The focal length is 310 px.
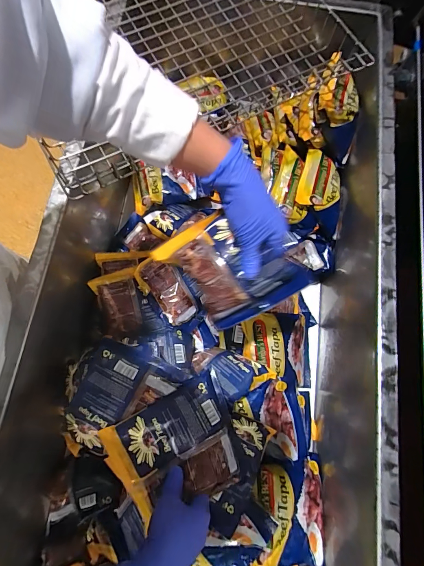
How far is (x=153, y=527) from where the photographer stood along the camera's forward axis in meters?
0.323

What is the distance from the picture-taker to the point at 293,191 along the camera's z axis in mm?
565

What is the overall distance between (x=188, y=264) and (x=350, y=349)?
404 millimetres

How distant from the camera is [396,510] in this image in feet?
1.167

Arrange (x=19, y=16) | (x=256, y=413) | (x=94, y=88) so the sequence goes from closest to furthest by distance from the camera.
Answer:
(x=19, y=16)
(x=94, y=88)
(x=256, y=413)

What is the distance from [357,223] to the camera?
1.944ft

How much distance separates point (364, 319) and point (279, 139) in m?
0.398

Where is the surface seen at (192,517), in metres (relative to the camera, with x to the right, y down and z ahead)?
(-0.022, 0.260, 0.341)

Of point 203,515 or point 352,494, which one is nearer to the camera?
point 203,515

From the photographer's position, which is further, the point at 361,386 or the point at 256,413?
the point at 361,386

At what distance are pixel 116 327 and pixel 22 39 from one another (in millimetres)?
396

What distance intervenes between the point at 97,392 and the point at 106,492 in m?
0.199

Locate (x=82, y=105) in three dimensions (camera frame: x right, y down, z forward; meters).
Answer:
(-0.105, -0.144, 0.249)

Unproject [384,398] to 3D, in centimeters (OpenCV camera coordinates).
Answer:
(21.9, 14.6, 38.8)

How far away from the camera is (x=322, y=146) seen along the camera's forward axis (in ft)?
1.946

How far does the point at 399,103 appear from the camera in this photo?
1.344 metres

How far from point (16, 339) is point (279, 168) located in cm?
51.0

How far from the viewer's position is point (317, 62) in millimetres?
541

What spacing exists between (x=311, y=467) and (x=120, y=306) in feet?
1.383

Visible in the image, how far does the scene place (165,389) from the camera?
0.427 meters

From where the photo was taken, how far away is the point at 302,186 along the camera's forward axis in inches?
22.53

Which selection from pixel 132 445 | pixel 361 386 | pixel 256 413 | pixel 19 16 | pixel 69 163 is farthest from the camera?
pixel 361 386
